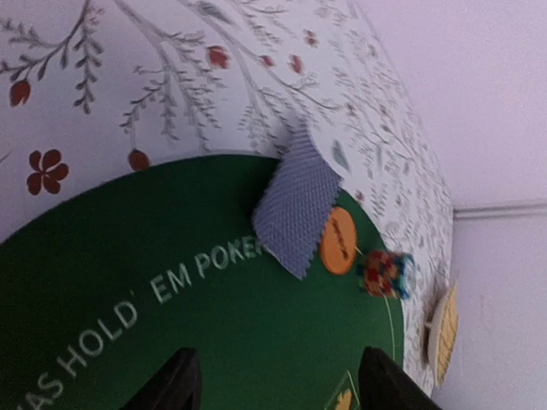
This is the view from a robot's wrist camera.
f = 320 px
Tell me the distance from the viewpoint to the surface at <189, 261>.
about 0.135 meters
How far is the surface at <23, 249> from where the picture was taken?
about 0.082 meters
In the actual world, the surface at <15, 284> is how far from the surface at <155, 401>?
about 0.063 meters
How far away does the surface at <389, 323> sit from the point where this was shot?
about 0.310 meters
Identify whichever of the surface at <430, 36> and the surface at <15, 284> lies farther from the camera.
the surface at <430, 36>
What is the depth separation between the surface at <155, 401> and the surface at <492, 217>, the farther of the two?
about 0.580 meters
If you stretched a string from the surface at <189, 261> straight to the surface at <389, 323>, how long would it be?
about 0.260 meters
